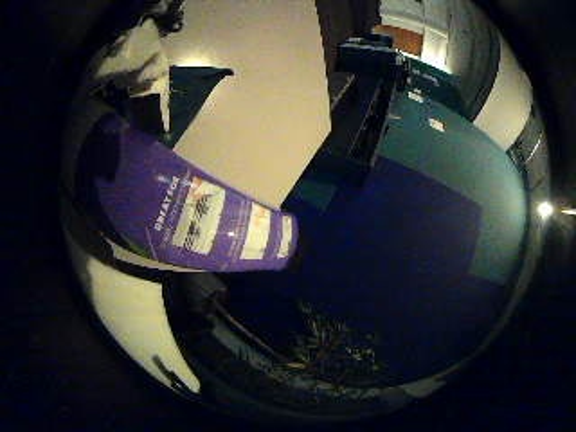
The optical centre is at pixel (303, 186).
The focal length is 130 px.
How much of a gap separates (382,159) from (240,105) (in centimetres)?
175.9

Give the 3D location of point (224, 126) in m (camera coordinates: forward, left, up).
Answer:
(0.241, 0.168, 0.113)

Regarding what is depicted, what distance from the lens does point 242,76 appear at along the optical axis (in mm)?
219

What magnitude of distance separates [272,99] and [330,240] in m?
1.38

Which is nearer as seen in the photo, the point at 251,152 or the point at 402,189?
the point at 251,152

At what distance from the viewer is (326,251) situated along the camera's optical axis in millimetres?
1320

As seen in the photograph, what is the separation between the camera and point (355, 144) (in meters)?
1.24

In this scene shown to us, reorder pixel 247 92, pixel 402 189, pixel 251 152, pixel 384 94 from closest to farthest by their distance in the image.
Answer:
pixel 247 92 → pixel 251 152 → pixel 402 189 → pixel 384 94

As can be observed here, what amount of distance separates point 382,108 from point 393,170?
868 mm

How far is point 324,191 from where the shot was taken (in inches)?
63.45

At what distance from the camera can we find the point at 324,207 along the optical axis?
1.53 meters

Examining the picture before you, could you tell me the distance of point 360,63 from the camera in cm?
172.7

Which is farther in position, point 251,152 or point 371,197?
point 371,197

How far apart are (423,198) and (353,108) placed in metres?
1.51

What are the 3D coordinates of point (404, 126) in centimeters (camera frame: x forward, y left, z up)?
(175.6, -156.7, 87.5)

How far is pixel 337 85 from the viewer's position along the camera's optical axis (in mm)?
1644

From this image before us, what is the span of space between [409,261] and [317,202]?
1229 mm

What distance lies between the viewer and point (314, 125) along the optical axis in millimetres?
561

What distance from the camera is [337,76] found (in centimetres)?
175.7

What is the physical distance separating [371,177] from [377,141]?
1.494 ft

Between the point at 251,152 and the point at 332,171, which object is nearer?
the point at 251,152

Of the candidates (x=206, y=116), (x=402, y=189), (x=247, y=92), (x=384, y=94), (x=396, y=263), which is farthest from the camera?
(x=384, y=94)

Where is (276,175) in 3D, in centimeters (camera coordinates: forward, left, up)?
(46.6, 10.2, 2.3)
